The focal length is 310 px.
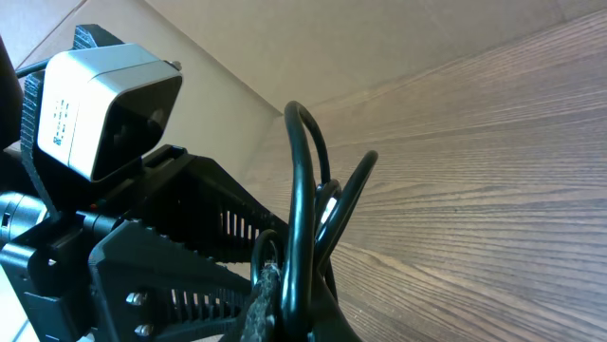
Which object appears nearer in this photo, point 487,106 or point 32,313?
point 32,313

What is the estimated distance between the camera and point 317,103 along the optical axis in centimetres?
91.6

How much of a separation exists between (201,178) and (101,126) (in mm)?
64

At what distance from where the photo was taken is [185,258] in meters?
0.123

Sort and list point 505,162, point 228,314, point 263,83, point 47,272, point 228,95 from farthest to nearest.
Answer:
point 228,95 > point 263,83 > point 505,162 > point 228,314 > point 47,272

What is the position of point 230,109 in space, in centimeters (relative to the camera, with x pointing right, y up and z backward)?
(-24.5, 20.8, -107.7)

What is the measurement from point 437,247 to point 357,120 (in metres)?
0.380

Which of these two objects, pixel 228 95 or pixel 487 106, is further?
pixel 228 95

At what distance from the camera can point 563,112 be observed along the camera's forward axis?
358 millimetres

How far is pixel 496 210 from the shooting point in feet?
1.181

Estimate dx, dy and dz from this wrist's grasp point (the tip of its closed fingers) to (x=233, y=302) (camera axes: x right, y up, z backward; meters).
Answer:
(-0.028, -0.021, -0.033)

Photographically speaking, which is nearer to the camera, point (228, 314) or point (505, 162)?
point (228, 314)

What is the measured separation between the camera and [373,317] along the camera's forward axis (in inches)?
16.17

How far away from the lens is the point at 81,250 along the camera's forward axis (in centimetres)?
12.5

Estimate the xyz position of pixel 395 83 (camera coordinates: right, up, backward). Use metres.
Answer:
(0.203, 0.186, -0.663)

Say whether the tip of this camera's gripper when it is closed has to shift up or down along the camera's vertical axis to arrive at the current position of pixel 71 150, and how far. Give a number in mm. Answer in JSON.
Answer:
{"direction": "up", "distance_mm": 42}

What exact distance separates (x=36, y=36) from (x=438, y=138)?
3.403 feet

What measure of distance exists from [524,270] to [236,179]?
90.7cm

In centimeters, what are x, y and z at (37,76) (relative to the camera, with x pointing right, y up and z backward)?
(-9.2, 3.2, -10.6)

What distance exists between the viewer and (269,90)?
0.991 m

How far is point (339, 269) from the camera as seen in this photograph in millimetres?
505

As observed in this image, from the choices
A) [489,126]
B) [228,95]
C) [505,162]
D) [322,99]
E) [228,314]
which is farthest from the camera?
[228,95]

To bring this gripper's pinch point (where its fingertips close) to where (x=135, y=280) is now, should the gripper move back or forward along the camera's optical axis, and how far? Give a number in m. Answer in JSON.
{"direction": "forward", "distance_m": 0.022}

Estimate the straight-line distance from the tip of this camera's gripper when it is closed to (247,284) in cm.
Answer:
4.3

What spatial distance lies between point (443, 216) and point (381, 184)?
137mm

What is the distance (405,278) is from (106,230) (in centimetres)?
37.4

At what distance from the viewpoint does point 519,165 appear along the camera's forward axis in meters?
0.366
